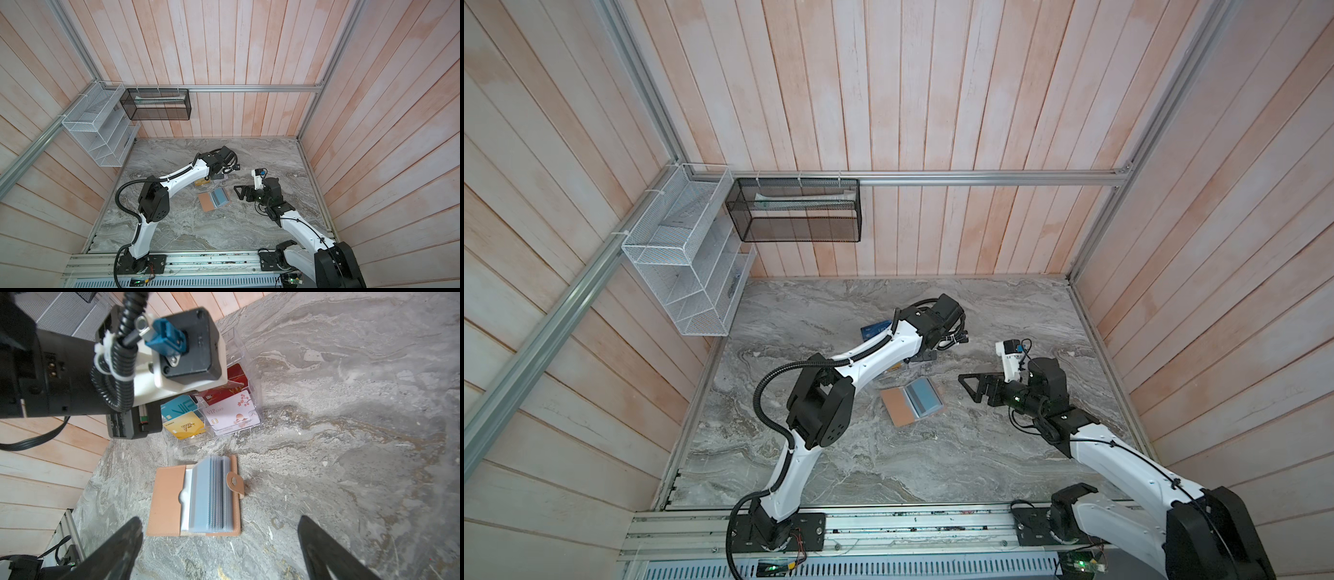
how far sideways is the tan card holder near <166, 498> from the tool tip
Answer in centimetres. A rough figure will do. Digits only. Use signs: + is right.

-9

How far must the end effector move forward until its tips are level with the tan card holder near <166, 498>? Answer in centimetres. A rough figure will do. Digits only.

14

